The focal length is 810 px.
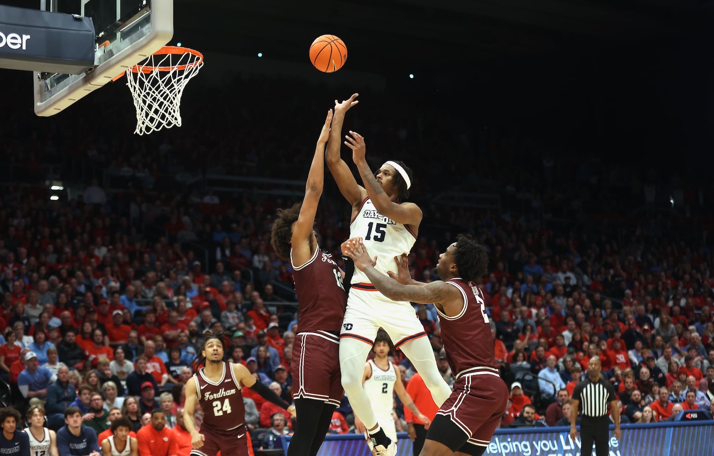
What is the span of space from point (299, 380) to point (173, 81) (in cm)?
308

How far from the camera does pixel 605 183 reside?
24578 mm

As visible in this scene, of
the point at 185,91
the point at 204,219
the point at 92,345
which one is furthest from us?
the point at 185,91

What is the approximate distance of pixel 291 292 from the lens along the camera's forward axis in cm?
1695

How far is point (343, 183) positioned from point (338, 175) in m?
0.09

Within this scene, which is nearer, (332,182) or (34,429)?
(34,429)

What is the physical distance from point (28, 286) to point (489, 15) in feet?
40.4

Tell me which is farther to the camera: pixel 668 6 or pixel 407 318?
pixel 668 6

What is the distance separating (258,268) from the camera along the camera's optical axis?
659 inches

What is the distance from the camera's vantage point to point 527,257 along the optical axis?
795 inches

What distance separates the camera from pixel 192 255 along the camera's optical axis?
16031 mm

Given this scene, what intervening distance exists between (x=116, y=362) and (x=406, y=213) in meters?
6.85

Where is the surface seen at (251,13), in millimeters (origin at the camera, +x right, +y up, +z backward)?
(-2528, 5127, -19422)

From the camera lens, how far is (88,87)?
5461mm

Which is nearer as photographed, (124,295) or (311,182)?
(311,182)

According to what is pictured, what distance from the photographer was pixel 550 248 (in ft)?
70.9

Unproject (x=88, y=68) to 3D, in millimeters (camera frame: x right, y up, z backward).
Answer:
(-1756, 1043, -5305)

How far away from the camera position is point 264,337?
12.8 metres

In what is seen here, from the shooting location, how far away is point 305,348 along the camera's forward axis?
5.83m

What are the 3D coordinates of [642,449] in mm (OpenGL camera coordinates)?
(4198, -3263, -11953)

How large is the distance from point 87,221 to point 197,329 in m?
4.18

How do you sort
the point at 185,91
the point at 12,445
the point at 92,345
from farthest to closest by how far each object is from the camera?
the point at 185,91 > the point at 92,345 > the point at 12,445

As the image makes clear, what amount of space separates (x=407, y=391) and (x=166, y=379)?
12.7 ft
